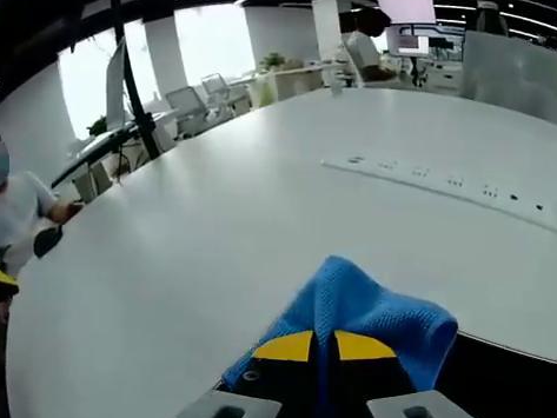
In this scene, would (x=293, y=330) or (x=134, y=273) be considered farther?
(x=134, y=273)

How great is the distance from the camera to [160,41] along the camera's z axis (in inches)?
151.55

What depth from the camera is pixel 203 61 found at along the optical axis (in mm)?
4440

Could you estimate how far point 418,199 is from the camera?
0.208 m

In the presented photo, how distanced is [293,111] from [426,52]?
250.0cm

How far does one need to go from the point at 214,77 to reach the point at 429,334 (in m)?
4.715

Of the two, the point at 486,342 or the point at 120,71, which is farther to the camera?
the point at 120,71

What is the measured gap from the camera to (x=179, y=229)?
255mm

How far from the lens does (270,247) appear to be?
200 millimetres

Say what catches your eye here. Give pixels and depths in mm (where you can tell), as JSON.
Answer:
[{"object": "mirror", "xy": [521, 398]}, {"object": "counter", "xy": [216, 239], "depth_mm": 225}, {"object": "cloth", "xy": [360, 310], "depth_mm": 110}]

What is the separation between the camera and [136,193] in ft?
1.262

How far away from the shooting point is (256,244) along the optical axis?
0.207 meters

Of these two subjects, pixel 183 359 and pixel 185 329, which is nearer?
pixel 183 359

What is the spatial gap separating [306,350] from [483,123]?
1.791 feet

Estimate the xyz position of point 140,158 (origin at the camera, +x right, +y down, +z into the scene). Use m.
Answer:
(-0.532, -0.196, 0.840)

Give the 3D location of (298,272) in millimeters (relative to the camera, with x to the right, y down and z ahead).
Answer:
(14, 45, 172)

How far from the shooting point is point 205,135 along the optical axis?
1.940ft

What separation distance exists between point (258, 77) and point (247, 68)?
4.810 feet
